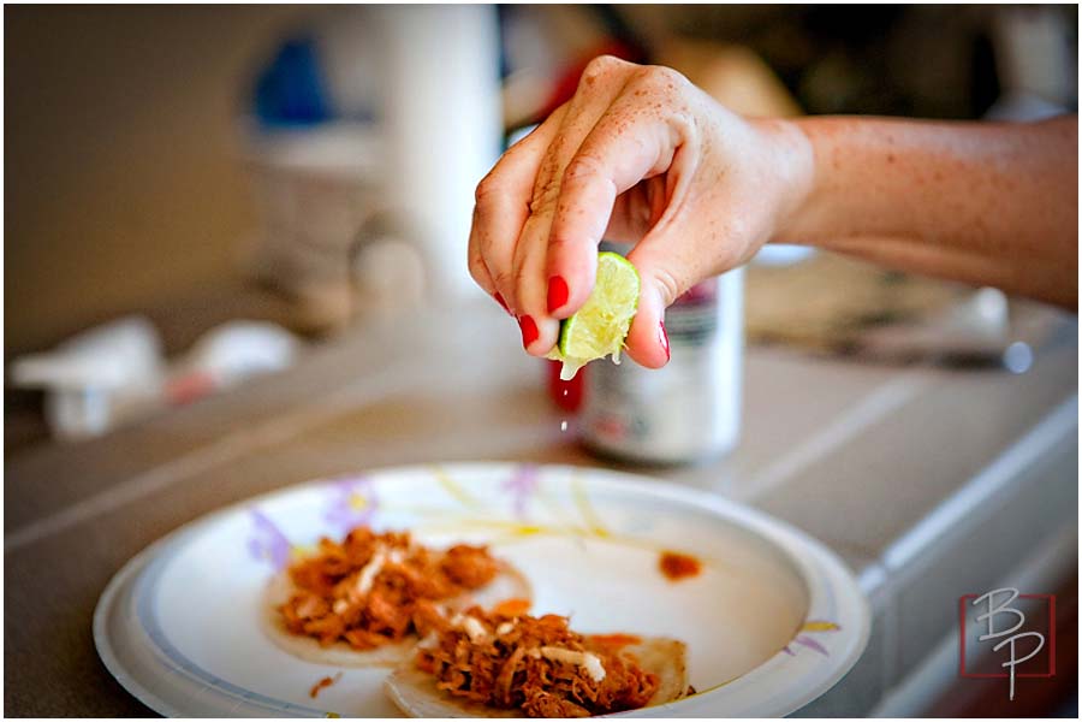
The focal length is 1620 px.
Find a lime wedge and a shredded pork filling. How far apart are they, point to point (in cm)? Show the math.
Lime wedge: pixel (600, 317), depth ~ 51.2 cm
Shredded pork filling: pixel (380, 587), depth ~ 59.3 cm
Offset across the image ~ 12.4 cm
Depth offset = 59.3 - 51.2 = 8.1 cm
Total distance = sqrt(offset across the image**2 + depth offset**2) = sqrt(12.4**2 + 8.1**2) = 14.8 cm
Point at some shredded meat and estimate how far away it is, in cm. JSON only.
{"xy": [534, 672], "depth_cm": 52.8}
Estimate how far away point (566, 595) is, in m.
0.617
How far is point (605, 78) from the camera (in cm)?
55.5
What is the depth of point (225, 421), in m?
0.823
